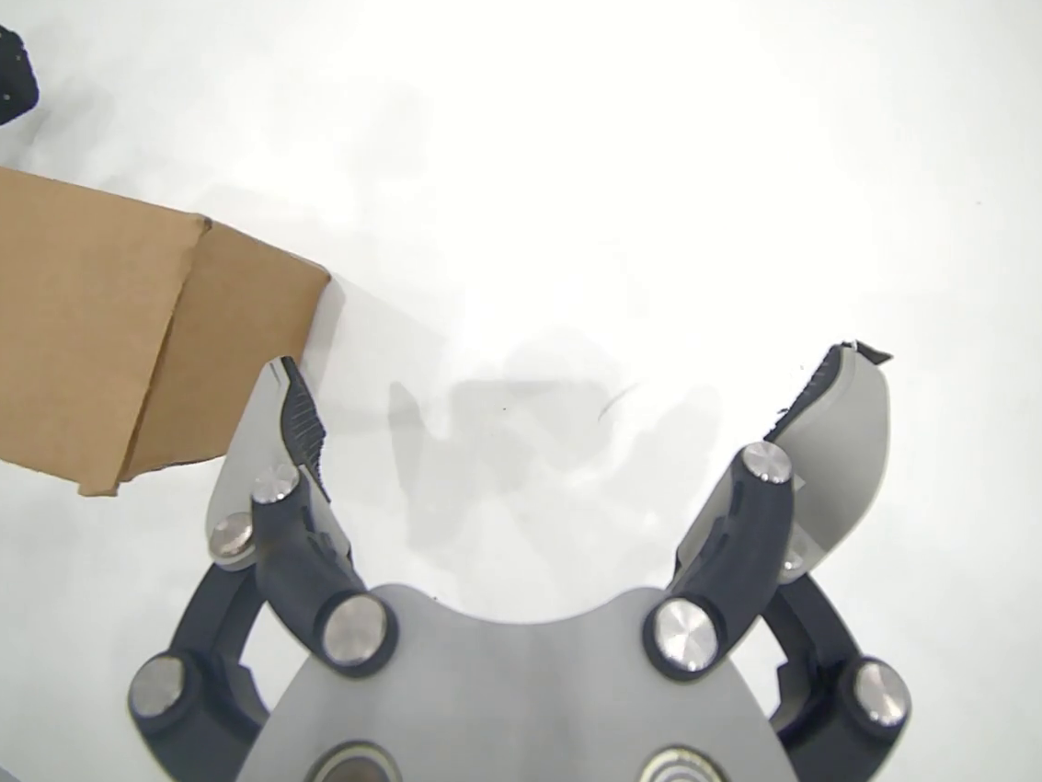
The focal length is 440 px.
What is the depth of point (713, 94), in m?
0.203
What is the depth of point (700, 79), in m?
0.204
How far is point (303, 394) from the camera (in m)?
0.106
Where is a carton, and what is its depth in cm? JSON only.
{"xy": [103, 320], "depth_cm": 11.9}
